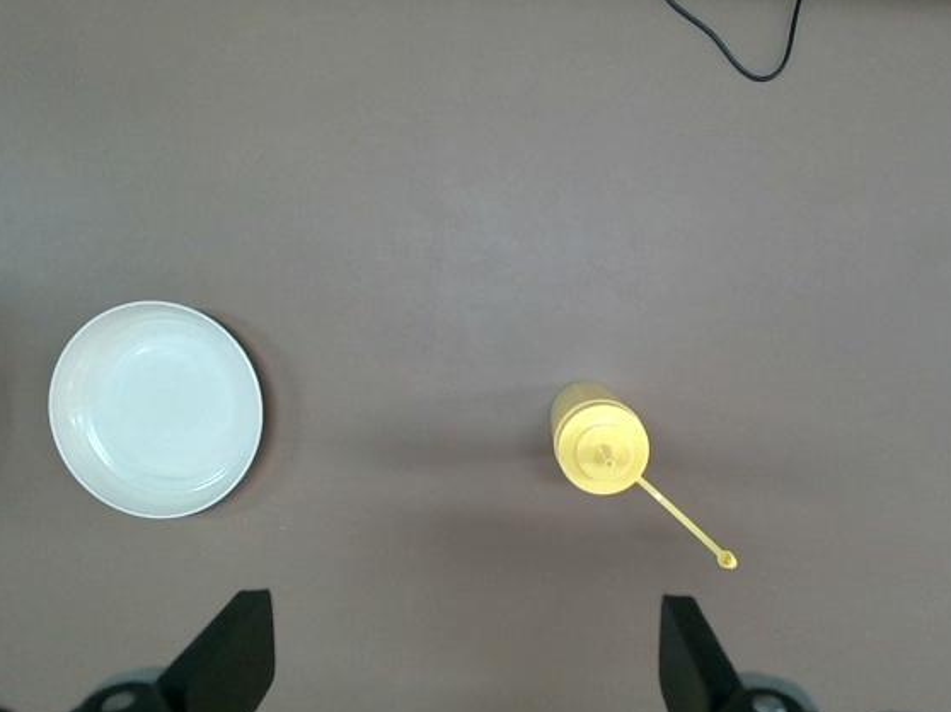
width of the plate @ (154, 389):
19.4 cm
